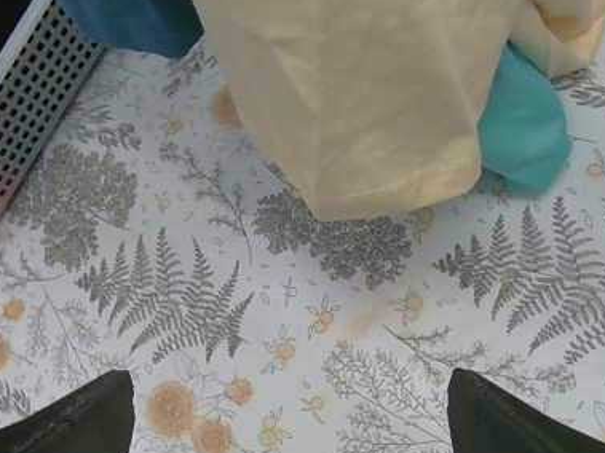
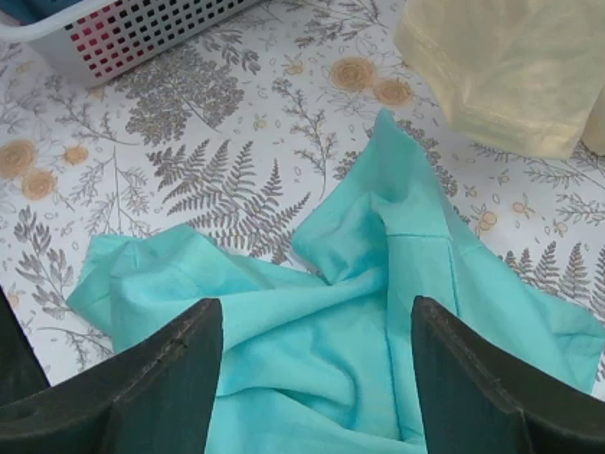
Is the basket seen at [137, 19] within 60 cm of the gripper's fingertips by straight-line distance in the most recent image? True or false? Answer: True
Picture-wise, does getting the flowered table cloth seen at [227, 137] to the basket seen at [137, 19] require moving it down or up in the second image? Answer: up
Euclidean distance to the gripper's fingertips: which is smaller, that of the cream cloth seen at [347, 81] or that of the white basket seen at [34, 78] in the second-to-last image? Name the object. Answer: cream cloth
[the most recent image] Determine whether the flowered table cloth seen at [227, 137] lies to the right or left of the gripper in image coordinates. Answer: left
